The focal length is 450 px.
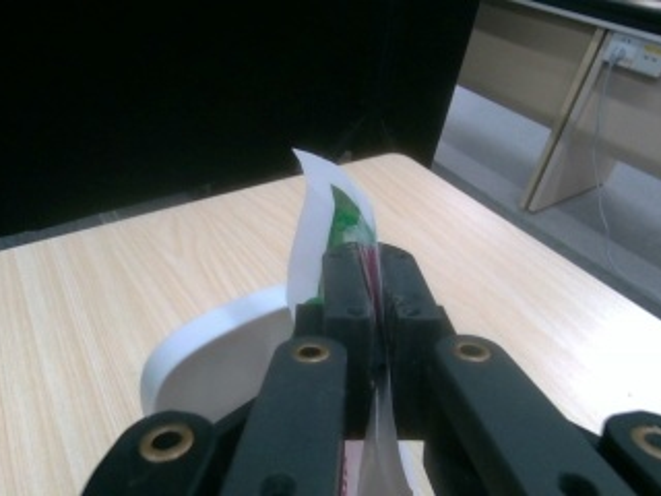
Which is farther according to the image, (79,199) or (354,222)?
(79,199)

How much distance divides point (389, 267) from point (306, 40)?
3.847ft

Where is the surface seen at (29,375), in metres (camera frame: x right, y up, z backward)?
(-0.217, -0.092, -0.317)

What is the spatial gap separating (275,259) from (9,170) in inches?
29.55

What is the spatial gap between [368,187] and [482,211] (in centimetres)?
14.2

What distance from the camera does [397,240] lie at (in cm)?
48.8

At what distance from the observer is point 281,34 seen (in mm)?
1085

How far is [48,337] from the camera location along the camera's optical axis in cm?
34.3

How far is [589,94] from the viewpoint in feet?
5.01

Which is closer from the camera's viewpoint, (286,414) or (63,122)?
(286,414)

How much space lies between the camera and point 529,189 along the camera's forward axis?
1.80m

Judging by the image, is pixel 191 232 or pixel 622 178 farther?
pixel 622 178

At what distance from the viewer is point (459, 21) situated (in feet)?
4.08

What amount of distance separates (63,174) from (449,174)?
1.58 meters

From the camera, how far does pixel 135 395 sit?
314 mm

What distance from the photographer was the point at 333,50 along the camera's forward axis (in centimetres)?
120.9

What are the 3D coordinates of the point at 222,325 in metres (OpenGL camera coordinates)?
(-0.034, -0.024, -0.140)
